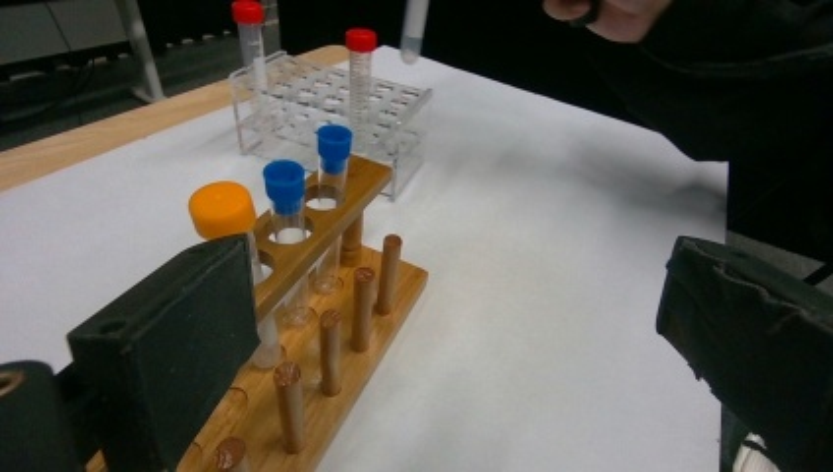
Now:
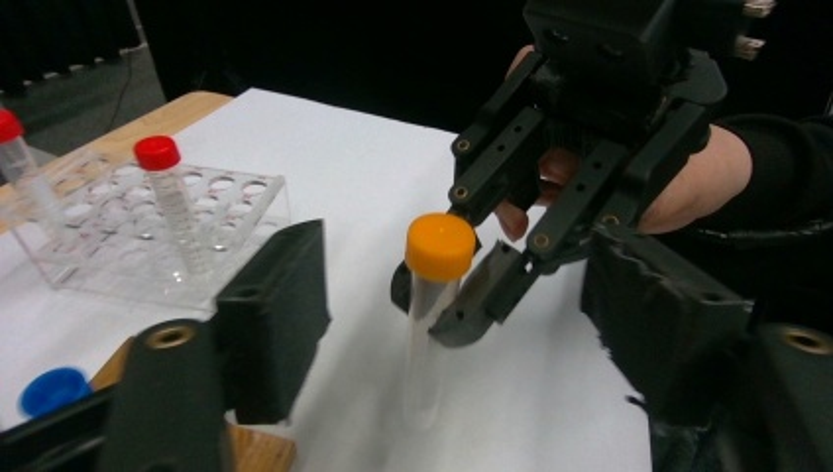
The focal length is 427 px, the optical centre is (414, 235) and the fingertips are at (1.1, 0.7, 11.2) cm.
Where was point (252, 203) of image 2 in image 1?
[408, 104]
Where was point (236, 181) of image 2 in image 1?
[394, 89]
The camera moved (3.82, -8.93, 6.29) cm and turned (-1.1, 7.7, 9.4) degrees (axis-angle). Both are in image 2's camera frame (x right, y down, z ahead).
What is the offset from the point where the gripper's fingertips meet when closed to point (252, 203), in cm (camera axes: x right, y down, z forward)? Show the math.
Match in image 1: (408, 104)
Lens distortion: small
Corrected for the turn = (408, 104) rotated by (1.1, -7.7, -9.4) degrees = (328, 101)
Parallax in y = 101 - 203 = -102 px
Pixels from centre = 101 - 235 = -134 px
Depth = (focal length × move down - pixels from centre × move ahead) / parallax = (427 × (-8.93) - (-134) × 6.29) / (-102) = (-3813.11 - (-842.86)) / (-102) = -2970.25 / (-102) = 29.1 cm
Right of the camera = (x - centre x) × depth / focal length = (252 - 414) × 29.1 / 427 = -11.0 cm
Down from the camera = (y - centre y) × depth / focal length = (203 - 235) × 29.1 / 427 = -2.2 cm
Offset = (right, down, depth) - fingertips = (-11.0, -2.2, 29.1) - (1.1, 0.7, 11.2) = (-12.1, -2.9, 17.9) cm
Would closing now pinch that exact spot? no
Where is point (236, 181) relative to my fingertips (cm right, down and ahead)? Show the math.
Match in image 1: (394, 89)
Lens distortion: small
Corrected for the turn = (394, 89) rotated by (1.1, -7.7, -9.4) degrees = (311, 87)
Parallax in y = 87 - 181 = -94 px
Pixels from centre = 87 - 235 = -148 px
Depth = (focal length × move down - pixels from centre × move ahead) / parallax = (427 × (-8.93) - (-148) × 6.29) / (-94) = (-3813.11 - (-930.92)) / (-94) = -2882.19 / (-94) = 30.7 cm
Right of the camera = (x - centre x) × depth / focal length = (236 - 414) × 30.7 / 427 = -12.8 cm
Down from the camera = (y - centre y) × depth / focal length = (181 - 235) × 30.7 / 427 = -3.9 cm
Offset = (right, down, depth) - fingertips = (-12.8, -3.9, 30.7) - (1.1, 0.7, 11.2) = (-13.9, -4.6, 19.5) cm
Would closing now pinch that exact spot? no
